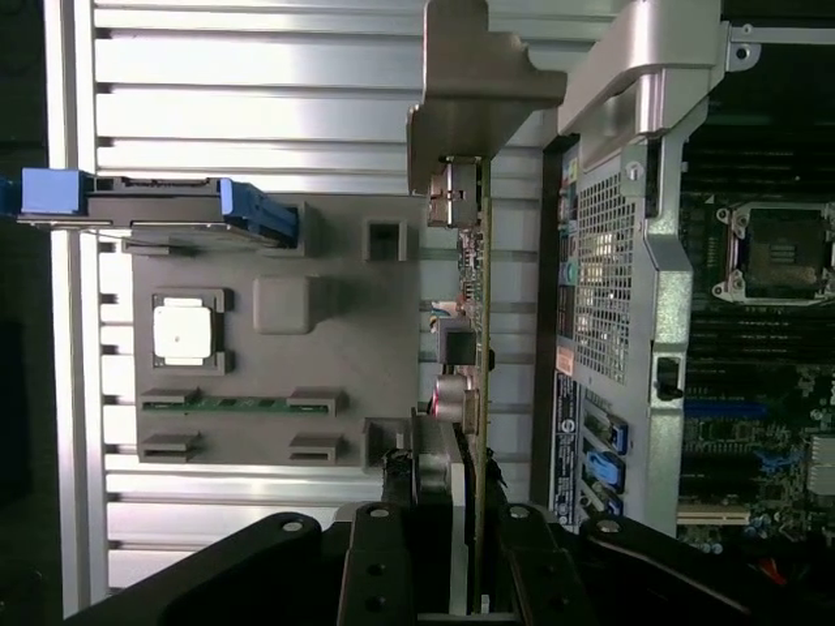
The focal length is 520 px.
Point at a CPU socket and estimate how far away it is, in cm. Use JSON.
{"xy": [778, 260], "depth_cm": 37.3}
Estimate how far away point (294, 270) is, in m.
0.385
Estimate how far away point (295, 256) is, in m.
0.355
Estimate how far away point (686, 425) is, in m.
0.384
